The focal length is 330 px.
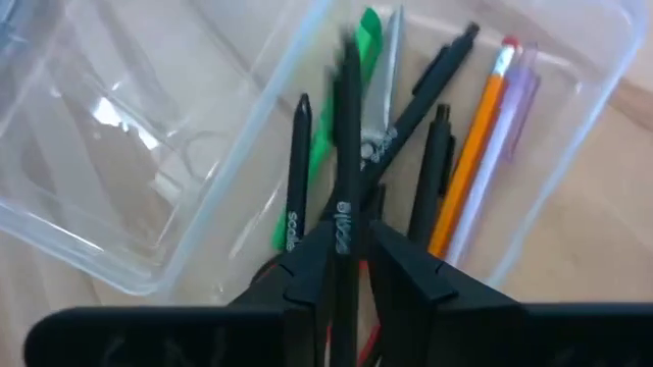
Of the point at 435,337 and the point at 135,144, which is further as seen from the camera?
the point at 135,144

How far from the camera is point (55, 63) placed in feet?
1.013

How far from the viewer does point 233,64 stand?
8.82 inches

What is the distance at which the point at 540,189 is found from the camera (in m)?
0.144

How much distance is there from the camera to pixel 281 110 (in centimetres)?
20.3

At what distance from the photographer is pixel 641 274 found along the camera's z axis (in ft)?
0.415

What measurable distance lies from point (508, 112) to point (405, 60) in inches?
2.33

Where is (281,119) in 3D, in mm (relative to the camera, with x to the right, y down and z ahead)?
(-26, -38, 201)

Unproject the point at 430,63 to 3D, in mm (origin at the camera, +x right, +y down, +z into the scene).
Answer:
(52, -59, 163)

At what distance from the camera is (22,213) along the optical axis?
0.945 ft

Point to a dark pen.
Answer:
(345, 194)

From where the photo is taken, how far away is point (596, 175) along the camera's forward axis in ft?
0.449

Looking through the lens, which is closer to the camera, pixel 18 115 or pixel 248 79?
pixel 248 79

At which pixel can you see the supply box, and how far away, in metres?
[571,133], 0.143 metres

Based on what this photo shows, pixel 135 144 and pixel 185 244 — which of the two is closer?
pixel 185 244

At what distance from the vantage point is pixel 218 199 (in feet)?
0.686

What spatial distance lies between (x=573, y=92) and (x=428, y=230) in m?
0.089

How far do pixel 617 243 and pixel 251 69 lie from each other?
0.210 meters

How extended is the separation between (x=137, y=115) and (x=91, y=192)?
0.071 meters
